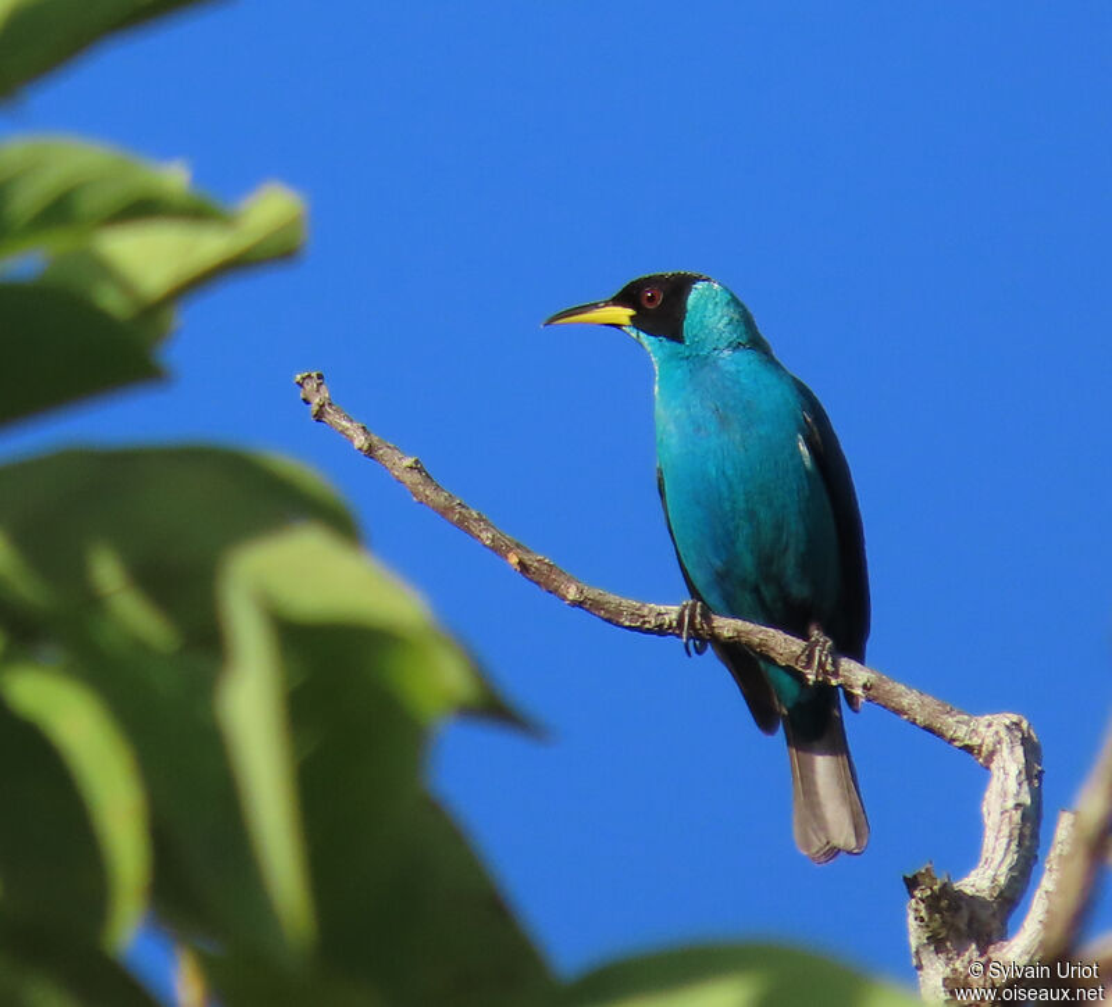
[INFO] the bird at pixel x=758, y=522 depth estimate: 52cm
